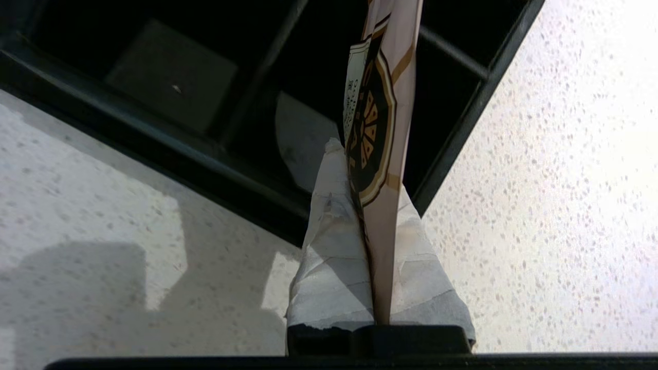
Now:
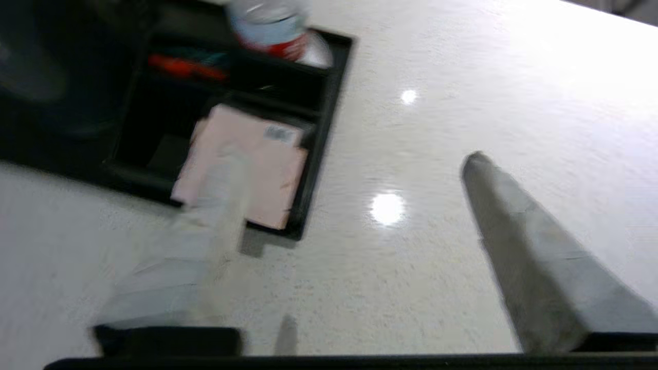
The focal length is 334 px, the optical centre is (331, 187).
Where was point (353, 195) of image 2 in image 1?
[451, 210]
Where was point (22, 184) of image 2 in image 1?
out of view
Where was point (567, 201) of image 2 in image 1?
out of view
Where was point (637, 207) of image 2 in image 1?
out of view
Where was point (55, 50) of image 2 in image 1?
out of view
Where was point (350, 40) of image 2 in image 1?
out of view
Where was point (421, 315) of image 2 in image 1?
out of view
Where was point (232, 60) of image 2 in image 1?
out of view
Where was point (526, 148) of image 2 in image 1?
out of view
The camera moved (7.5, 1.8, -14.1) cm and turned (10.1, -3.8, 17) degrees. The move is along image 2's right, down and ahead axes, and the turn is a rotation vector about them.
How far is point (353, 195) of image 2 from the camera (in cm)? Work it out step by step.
In image 1: (451, 210)
Lens distortion: small
Without the rotation = (451, 210) rotated by (-10.1, 3.8, -17) degrees = (489, 229)
Shift in x = 489 − 353 = 136 px
Pixels from centre = 489 − 331 = 158 px
Depth = (focal length × move right − pixels from centre × move ahead) ÷ shift = (334 × 7.5 − 158 × (-14.1)) ÷ 136 = (2505 − (-2227.8)) ÷ 136 = 4732.8 ÷ 136 = 34.8 cm
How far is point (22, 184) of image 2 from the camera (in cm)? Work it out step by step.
In image 1: out of view, so can't triangulate
Depth by eye ≈ 32.4 cm
